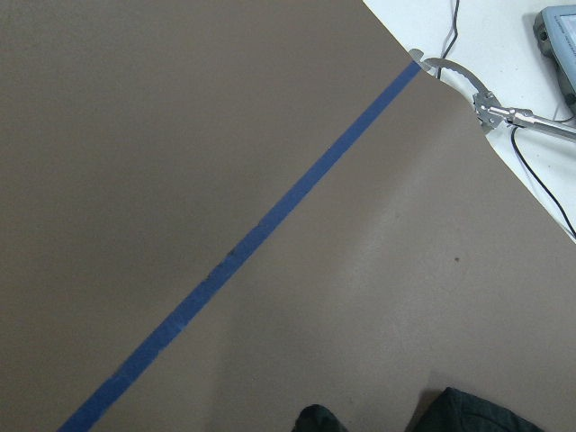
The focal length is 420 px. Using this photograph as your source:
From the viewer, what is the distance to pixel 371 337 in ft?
0.861

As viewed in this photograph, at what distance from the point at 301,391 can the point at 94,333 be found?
0.113 m

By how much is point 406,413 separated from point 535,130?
0.447 metres

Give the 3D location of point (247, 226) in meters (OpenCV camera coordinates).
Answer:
(-0.024, 0.005, 0.248)

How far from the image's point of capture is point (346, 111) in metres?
0.306

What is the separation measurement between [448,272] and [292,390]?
0.481 feet

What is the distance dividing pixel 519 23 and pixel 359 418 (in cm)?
66.6

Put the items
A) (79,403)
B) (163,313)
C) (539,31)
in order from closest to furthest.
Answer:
(79,403)
(163,313)
(539,31)

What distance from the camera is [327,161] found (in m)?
0.286

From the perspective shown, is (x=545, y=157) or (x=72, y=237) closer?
(x=72, y=237)

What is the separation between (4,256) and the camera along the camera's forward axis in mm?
193

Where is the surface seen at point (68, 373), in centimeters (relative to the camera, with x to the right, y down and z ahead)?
(-10.0, 7.1, 19.1)

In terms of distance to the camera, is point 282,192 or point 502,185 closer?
point 282,192

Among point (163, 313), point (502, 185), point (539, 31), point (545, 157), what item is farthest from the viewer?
point (539, 31)

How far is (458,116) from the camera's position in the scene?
1.142 ft

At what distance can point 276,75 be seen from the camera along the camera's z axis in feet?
0.946

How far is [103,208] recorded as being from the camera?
0.217 meters

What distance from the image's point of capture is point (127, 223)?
0.722 feet

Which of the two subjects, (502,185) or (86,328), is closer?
(86,328)

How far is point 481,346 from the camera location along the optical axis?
29.8 cm

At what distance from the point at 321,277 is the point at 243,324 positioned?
5.8 cm

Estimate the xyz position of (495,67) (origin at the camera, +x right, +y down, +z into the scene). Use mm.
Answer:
(291, -211, 587)

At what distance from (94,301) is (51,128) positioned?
0.093 meters
